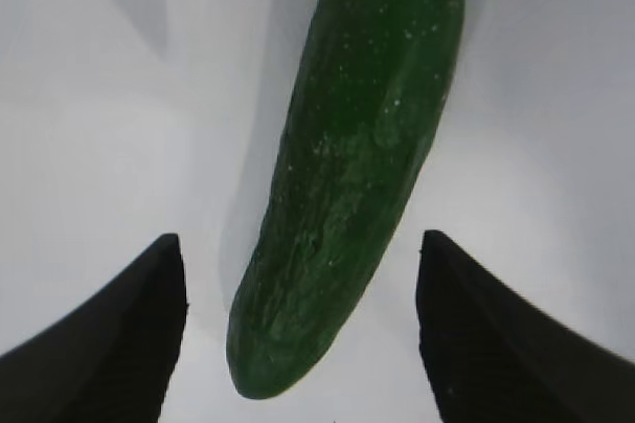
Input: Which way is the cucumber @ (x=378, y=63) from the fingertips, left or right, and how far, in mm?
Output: 20 millimetres right
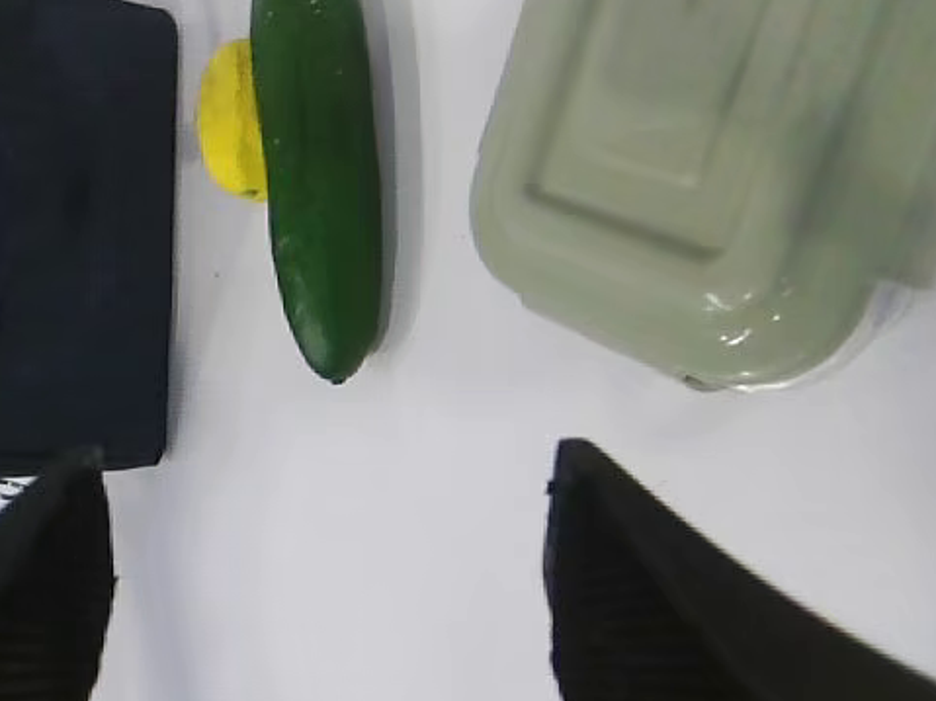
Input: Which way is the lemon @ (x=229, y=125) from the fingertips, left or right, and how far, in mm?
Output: 31 millimetres left
